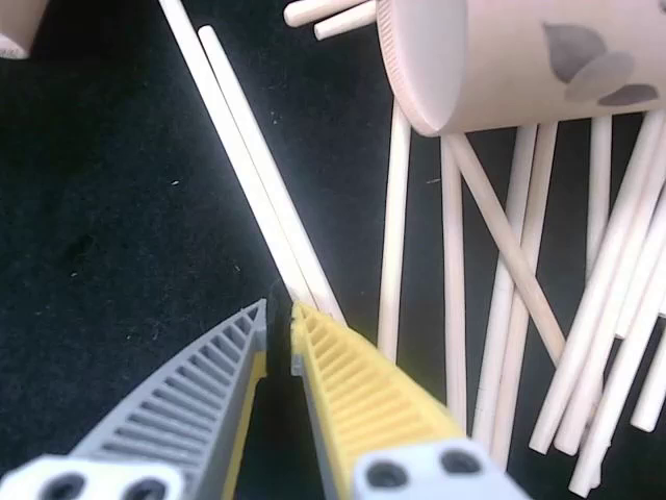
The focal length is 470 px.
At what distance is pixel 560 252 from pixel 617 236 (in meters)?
0.02

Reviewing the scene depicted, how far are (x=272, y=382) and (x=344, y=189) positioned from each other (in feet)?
0.20

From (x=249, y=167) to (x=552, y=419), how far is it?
4.45 inches

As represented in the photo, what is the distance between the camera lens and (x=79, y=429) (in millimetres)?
131

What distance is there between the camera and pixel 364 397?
9.3cm

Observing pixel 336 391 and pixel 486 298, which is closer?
pixel 336 391

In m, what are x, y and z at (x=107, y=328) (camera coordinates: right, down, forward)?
(-0.060, 0.024, 0.134)

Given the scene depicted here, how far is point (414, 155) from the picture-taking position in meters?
0.14

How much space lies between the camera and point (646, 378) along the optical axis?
0.461 feet

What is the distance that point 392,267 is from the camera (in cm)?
14.0

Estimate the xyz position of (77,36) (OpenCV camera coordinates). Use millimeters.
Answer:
(-72, -61, 141)

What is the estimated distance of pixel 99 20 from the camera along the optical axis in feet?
0.47

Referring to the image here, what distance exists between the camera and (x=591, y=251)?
0.14 m

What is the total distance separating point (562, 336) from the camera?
139mm

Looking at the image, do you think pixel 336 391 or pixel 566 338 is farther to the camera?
pixel 566 338

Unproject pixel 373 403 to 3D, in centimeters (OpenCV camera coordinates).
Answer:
(1.0, 3.1, 9.2)

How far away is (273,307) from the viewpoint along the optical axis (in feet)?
0.45

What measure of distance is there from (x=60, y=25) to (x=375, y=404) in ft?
0.46

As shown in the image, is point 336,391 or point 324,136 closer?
point 336,391

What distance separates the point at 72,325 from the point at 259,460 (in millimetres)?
65

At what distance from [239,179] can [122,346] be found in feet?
0.19
